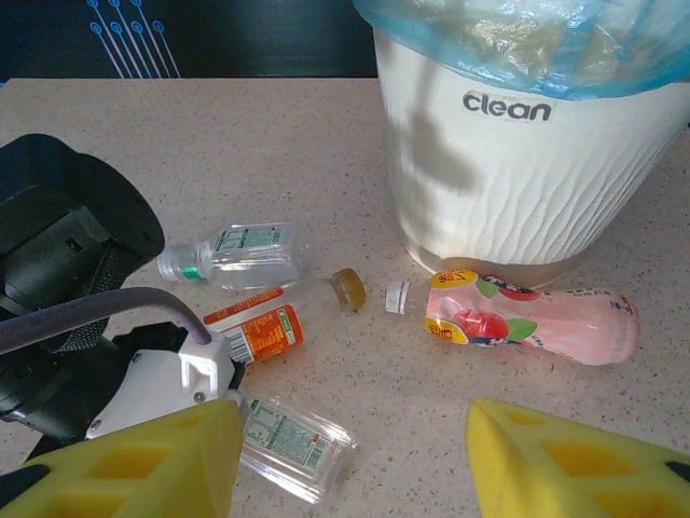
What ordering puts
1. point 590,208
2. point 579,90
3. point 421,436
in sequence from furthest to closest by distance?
point 421,436
point 590,208
point 579,90

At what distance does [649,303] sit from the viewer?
41.0cm

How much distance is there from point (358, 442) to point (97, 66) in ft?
2.490

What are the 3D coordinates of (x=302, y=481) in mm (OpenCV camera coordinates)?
(-32, 157, 302)

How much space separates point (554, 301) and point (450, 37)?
23.7 cm

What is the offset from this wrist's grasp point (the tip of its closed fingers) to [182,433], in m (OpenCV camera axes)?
(-0.030, -0.005, -0.019)

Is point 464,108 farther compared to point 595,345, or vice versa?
point 595,345

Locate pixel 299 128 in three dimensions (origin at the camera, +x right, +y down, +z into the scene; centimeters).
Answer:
(-6.9, -19.5, 61.1)

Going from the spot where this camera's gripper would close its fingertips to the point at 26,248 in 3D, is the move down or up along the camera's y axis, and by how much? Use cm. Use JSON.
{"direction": "up", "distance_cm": 4.1}

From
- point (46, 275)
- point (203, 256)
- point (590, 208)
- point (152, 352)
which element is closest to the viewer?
point (46, 275)

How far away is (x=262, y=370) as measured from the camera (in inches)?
16.12

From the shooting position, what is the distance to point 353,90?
65.2 centimetres

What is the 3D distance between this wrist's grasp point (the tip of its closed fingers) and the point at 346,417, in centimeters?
30.2

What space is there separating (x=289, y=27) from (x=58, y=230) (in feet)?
1.855

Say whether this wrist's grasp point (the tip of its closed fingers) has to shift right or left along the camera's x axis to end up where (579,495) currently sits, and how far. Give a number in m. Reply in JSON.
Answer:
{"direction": "right", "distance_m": 0.029}

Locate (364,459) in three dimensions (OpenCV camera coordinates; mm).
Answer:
(16, 166, 356)

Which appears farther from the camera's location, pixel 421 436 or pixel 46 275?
pixel 421 436

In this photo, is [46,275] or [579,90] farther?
[579,90]

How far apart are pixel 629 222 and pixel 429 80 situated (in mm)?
340

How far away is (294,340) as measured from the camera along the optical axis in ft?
1.275

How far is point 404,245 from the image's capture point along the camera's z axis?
1.547 feet

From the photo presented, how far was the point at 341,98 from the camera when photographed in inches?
25.28

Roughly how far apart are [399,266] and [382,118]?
10.16 inches

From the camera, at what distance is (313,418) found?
14.96 inches

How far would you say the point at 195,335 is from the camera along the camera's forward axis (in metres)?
0.212

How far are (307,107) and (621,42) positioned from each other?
1.654ft

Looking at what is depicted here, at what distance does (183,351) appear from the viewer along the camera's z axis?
222 millimetres
